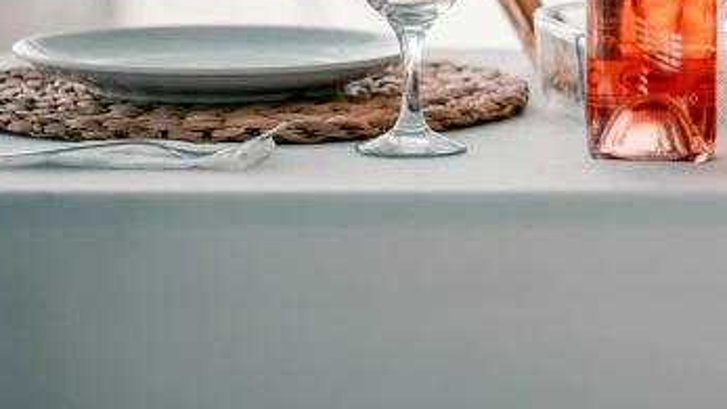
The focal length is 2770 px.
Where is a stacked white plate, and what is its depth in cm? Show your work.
Location: (210, 59)
Edges: (17, 55), (394, 59)
Size in pixels = sqrt((394 - 17)^2 + (59 - 55)^2) = 377 px
Physical size ≈ 23.0 cm
Distance = focal length * physical size / size in pixels = 2770 * 23.0 / 377 = 169.0 cm
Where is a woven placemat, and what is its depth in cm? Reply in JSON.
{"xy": [223, 120], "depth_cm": 159.0}
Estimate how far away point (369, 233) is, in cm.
144.7
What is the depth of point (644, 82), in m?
1.526
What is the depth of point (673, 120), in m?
1.523
